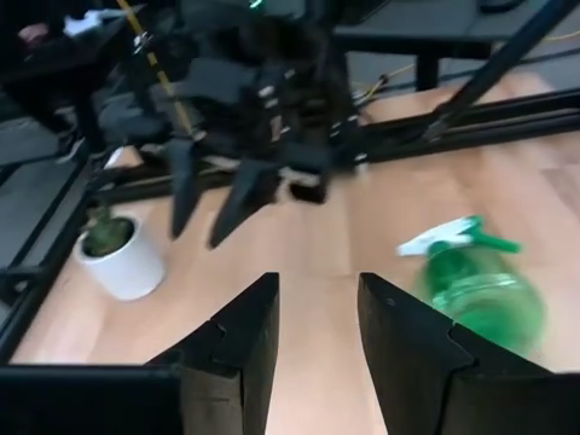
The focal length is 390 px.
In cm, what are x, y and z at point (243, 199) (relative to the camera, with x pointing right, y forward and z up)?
(-3.7, 31.1, 1.4)

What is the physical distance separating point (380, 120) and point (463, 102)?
15.5 cm

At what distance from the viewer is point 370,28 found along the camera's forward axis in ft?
2.452

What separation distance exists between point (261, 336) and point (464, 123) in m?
0.551

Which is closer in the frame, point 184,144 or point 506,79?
point 184,144

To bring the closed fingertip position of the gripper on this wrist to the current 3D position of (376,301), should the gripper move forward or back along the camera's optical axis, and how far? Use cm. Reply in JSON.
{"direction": "back", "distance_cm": 2.1}

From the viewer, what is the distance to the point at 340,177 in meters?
0.537

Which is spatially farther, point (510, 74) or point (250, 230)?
point (510, 74)

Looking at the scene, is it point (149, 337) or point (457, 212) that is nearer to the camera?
point (149, 337)

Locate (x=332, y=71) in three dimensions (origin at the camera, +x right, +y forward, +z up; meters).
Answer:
(0.049, 0.456, 0.169)

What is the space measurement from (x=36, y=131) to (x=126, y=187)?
3.205m

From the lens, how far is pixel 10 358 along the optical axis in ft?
1.380

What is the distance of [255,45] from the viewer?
12.69 inches

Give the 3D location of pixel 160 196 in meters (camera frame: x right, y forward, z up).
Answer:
(-0.198, 0.591, 0.032)

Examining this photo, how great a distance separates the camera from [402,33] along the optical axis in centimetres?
70.5

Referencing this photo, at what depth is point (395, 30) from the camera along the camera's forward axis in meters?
0.717

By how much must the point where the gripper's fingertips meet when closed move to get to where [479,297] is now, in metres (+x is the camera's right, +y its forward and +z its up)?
(0.122, 0.161, -0.035)

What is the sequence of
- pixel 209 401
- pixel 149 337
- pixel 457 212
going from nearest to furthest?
pixel 209 401 < pixel 149 337 < pixel 457 212

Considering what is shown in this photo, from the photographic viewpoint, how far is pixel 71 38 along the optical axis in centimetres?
185.5

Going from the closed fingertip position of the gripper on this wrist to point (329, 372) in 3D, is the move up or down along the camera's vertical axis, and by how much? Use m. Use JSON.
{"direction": "down", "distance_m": 0.115}

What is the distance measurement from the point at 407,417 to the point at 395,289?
2.9cm

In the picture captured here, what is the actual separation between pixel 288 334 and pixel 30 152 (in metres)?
3.216

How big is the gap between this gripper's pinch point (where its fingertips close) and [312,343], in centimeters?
27.1

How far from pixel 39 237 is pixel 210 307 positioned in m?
2.102

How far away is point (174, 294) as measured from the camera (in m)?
0.444

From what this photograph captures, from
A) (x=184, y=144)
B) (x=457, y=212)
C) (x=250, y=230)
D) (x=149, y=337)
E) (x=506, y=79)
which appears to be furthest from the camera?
(x=506, y=79)

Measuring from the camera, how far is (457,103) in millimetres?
484
